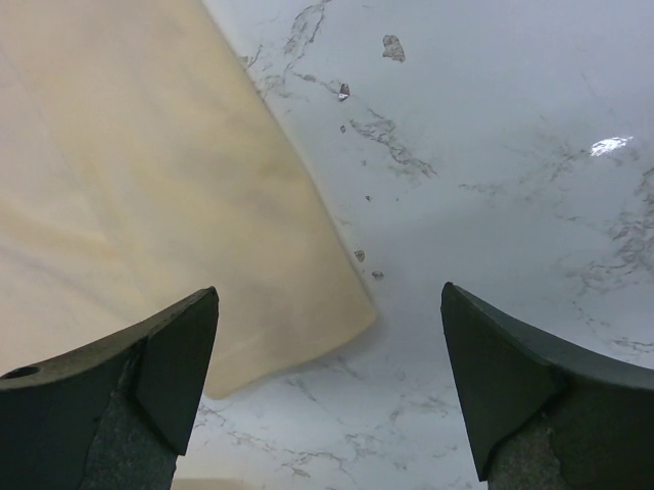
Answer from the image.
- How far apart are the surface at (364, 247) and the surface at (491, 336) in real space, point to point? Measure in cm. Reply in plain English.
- Roughly 8.6 cm.
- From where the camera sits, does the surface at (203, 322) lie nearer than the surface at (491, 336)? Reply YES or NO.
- NO.
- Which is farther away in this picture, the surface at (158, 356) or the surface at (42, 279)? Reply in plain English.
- The surface at (42, 279), I'd say.
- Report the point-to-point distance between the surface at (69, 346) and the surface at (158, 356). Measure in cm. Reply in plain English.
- I get 26.3 cm.
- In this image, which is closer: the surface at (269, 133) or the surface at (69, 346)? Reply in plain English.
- The surface at (269, 133), by the look of it.
